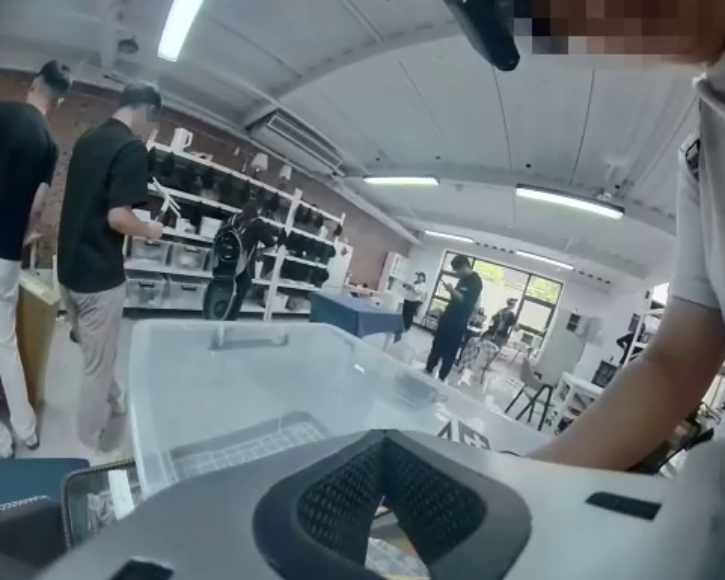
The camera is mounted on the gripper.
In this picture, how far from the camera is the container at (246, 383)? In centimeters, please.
In this image, the depth of the container at (246, 383) is roughly 43.2 centimeters.
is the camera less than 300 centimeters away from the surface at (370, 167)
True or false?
false
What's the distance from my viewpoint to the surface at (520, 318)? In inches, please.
The z-distance from the camera to the surface at (520, 318) is 172.4 inches.
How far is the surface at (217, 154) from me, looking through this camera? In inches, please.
The camera is separated from the surface at (217, 154) by 105.7 inches.
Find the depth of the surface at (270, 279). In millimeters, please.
Measured from the camera, the surface at (270, 279) is 3316 millimeters away.
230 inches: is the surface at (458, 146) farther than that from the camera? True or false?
false
